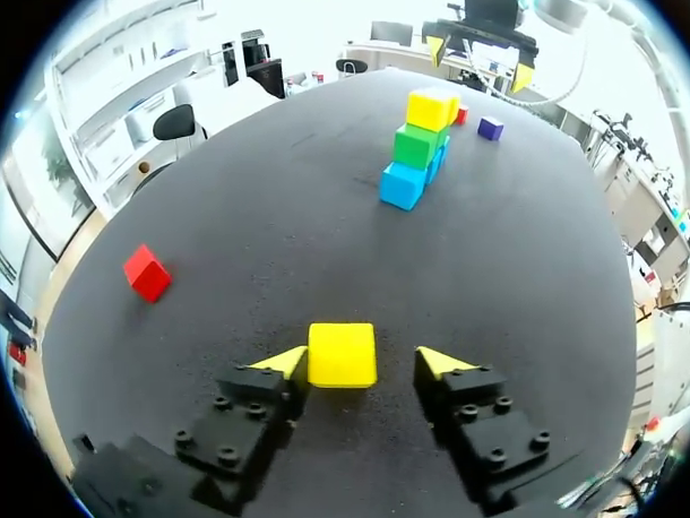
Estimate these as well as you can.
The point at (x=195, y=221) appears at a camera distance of 20.8 cm.
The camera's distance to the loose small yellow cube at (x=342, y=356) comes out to 10.7 cm.
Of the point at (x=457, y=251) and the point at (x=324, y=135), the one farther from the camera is the point at (x=324, y=135).
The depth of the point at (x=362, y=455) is 9.9 cm.
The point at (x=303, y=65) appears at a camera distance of 186.5 cm.
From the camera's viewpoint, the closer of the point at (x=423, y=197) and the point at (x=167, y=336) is the point at (x=167, y=336).
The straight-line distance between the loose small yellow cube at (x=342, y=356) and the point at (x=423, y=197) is 16.8 cm.
